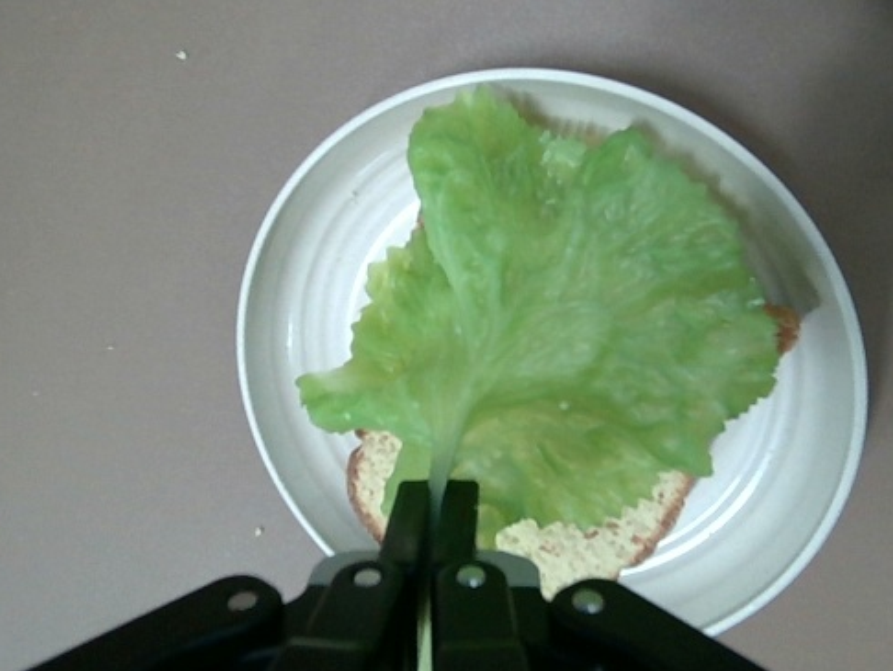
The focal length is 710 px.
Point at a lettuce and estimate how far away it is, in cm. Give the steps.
Position in the image: (563, 337)
Edges: (386, 258), (732, 417)
Apparent size = √((732 − 386)² + (417 − 258)²) = 381 px
Actual size ≈ 10.0 cm
Distance from the camera = focal length × actual size ÷ apparent size = 710 × 10.0 ÷ 381 = 18.6 cm
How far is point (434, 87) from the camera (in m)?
0.207
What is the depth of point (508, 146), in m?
0.188
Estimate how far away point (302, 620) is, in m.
0.112
